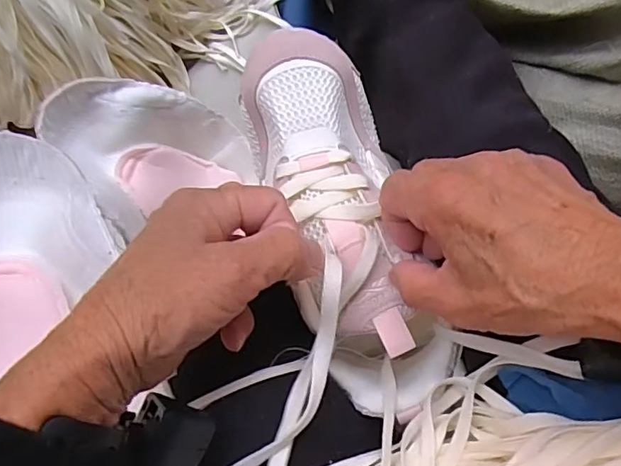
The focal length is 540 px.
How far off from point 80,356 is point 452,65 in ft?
0.92

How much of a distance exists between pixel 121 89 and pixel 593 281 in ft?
1.17

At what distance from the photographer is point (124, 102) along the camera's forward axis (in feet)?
1.37

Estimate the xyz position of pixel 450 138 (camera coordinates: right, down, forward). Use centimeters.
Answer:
(8.0, -5.4, 30.0)

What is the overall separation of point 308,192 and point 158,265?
0.352ft

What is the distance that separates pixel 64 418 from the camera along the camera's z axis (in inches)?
7.38

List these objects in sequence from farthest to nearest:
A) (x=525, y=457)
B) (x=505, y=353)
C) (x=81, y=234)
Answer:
(x=81, y=234) > (x=505, y=353) > (x=525, y=457)

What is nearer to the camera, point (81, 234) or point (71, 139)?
point (81, 234)

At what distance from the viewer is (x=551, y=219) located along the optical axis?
20.4 cm

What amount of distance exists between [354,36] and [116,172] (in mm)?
255

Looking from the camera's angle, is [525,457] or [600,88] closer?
[525,457]

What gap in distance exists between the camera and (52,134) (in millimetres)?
385

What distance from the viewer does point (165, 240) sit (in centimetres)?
21.5

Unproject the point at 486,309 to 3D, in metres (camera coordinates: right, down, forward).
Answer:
(0.072, 0.031, 0.215)

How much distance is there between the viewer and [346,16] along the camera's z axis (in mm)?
540

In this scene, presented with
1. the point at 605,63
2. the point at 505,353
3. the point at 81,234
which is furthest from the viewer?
the point at 605,63

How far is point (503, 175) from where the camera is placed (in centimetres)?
22.0

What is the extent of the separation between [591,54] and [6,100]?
548mm

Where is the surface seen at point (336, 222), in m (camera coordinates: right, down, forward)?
(0.014, -0.006, 0.283)

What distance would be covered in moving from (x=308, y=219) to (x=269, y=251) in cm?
7.9

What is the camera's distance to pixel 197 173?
472 mm

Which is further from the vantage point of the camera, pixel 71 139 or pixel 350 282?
pixel 71 139

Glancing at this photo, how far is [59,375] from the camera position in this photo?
0.18 meters
